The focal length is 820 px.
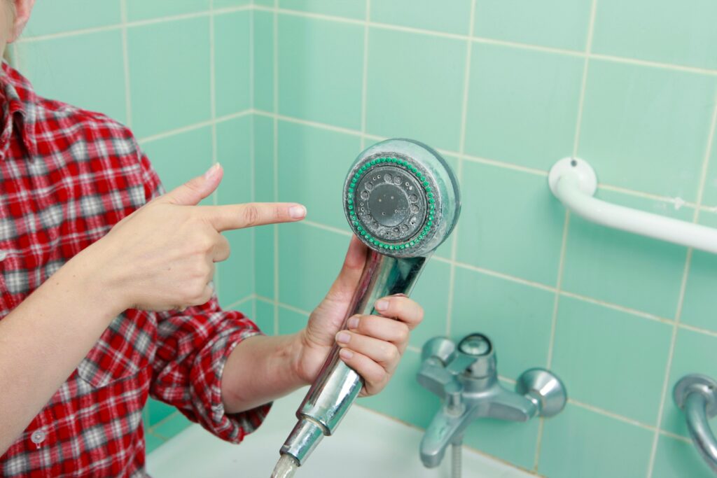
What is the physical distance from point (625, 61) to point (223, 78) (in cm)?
58

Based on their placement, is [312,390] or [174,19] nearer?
[312,390]

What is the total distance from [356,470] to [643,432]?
0.43 m

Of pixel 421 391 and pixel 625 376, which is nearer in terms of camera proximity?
pixel 625 376

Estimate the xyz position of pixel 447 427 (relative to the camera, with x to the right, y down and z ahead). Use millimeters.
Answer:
(120, 255, 1104)

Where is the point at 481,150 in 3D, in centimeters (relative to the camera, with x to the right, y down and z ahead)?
(16, -12, 110)

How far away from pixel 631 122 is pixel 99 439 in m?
0.71

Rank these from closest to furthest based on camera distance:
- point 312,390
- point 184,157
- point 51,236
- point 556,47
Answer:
1. point 312,390
2. point 51,236
3. point 556,47
4. point 184,157

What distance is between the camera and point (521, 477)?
46.6 inches

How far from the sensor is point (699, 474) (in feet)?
3.46

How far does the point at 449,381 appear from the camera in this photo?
1.13 metres

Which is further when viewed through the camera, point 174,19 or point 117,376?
point 174,19

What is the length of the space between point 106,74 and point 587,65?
60 cm

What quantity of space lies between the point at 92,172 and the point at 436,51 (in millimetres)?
479

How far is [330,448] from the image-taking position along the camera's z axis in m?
1.27

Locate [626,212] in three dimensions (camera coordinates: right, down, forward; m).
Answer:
(0.30, -0.03, 0.93)

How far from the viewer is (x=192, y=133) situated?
3.91ft

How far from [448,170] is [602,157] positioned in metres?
0.45

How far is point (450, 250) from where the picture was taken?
1.16 meters

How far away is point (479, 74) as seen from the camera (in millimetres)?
1068

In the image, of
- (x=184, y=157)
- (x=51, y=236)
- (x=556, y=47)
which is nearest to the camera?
(x=51, y=236)

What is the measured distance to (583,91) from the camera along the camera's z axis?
3.28ft

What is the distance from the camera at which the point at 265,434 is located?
1.29 meters
